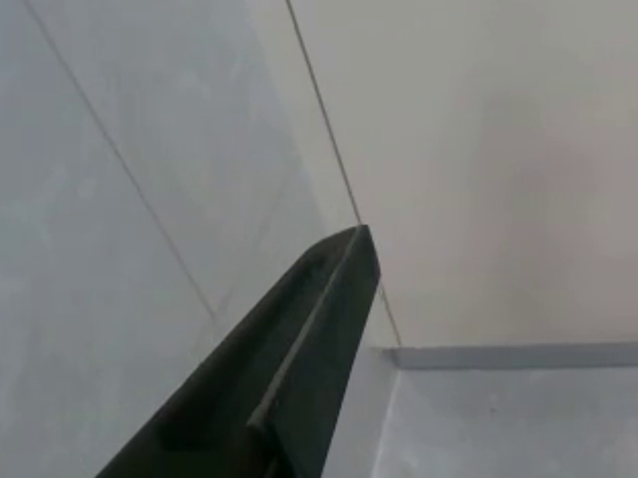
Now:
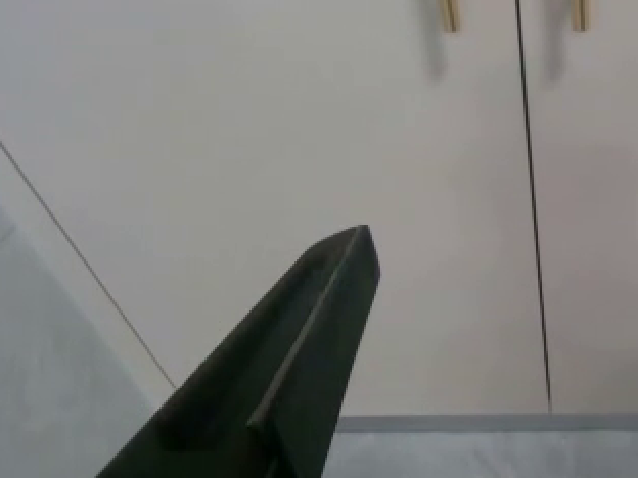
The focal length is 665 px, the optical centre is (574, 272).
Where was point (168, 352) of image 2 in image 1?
[402, 283]
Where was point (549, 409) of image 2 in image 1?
out of view
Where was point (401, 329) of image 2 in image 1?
[618, 257]
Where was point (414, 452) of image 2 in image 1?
[584, 386]
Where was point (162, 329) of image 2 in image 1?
[404, 260]
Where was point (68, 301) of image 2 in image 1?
[336, 231]
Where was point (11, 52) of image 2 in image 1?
[364, 0]
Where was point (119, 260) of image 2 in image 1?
[389, 192]
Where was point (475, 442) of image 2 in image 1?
out of view
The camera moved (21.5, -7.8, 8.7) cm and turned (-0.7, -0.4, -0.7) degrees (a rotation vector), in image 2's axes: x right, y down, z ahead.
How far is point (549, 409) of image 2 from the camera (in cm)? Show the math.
Match in image 1: out of view, so can't triangulate
Depth by eye ≈ 71.2 cm
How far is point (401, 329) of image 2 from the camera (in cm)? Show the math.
Match in image 1: (618, 257)
Lens distortion: small
Without the rotation = (618, 257) rotated by (0.7, 0.4, 0.7) degrees = (623, 249)
Disparity in x = 623 − 401 = 222 px
Pixels from centre = 623 − 574 = 49 px
Depth = (focal length × move right − pixels from centre × move ahead) ÷ disparity = (665 × 21.5 − 49 × 8.7) ÷ 222 = (14297.5 − 426.3) ÷ 222 = 13871.2 ÷ 222 = 62.5 cm
